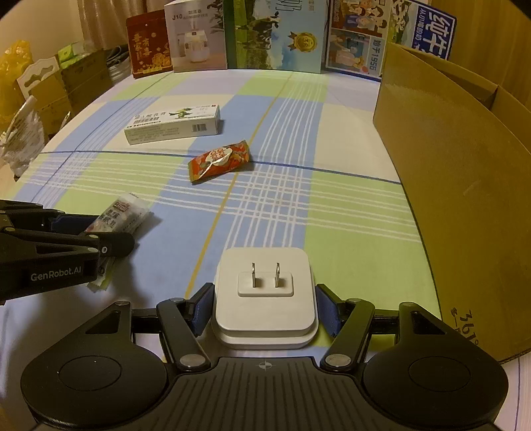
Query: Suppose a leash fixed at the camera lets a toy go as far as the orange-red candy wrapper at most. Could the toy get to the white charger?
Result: yes
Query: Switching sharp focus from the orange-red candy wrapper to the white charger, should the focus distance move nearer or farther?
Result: nearer
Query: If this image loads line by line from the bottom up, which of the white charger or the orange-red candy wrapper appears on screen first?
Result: the white charger
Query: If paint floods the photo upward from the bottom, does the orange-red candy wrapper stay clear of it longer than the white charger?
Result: yes
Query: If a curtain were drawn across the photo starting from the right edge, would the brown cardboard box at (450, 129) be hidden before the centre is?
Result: yes
